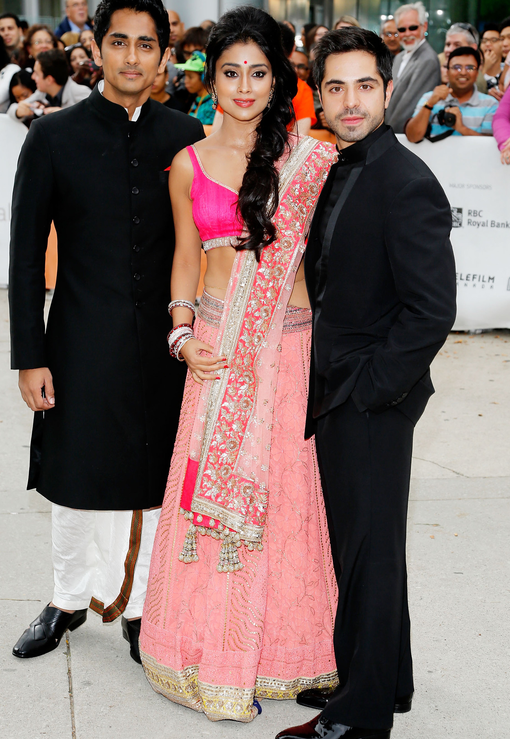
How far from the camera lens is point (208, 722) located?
2.84 metres

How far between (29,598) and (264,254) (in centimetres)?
178

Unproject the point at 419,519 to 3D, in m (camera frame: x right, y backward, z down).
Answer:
(0.77, -4.28, 0.71)

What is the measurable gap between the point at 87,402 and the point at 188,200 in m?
0.76

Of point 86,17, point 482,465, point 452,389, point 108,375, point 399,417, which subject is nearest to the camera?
point 399,417

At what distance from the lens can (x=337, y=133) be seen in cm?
245

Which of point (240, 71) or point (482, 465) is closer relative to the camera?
point (240, 71)

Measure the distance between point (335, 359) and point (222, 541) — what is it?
2.26 ft

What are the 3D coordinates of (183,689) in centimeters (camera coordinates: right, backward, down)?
(-23, -285, 101)

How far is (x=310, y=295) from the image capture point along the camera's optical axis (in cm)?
269

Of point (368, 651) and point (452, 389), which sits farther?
point (452, 389)

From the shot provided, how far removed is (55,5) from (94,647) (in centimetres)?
3564

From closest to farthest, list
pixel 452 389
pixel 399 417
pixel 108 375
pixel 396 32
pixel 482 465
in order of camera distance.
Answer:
1. pixel 399 417
2. pixel 108 375
3. pixel 482 465
4. pixel 452 389
5. pixel 396 32

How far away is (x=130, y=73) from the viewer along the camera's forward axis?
287 cm

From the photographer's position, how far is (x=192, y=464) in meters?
2.83

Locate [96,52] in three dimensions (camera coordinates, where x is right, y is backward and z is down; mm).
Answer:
(-516, -2956, -1036)

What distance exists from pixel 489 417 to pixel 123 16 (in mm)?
3542

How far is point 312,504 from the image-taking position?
2870 mm

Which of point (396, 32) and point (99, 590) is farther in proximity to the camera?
point (396, 32)

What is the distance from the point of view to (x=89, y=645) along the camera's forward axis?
3.31 metres

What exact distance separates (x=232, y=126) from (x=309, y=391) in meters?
0.85

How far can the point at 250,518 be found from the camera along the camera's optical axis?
8.98ft

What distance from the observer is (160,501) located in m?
3.14
